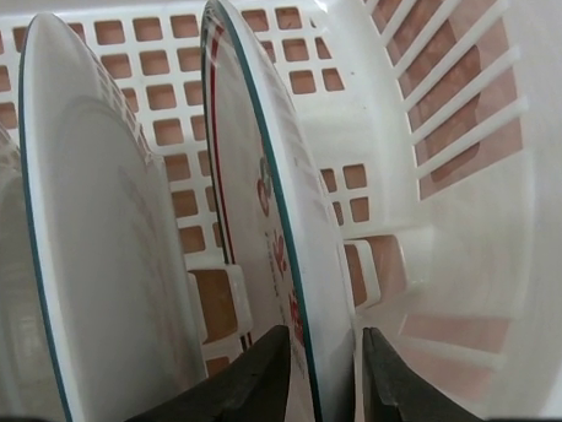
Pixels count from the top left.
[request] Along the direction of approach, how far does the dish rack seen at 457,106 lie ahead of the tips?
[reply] around 14.6 cm
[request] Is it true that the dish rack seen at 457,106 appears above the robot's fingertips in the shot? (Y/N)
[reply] Y
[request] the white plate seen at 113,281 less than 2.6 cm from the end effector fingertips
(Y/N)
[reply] N
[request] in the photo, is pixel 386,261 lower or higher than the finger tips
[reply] higher
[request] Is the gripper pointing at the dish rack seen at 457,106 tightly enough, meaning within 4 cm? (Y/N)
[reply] N
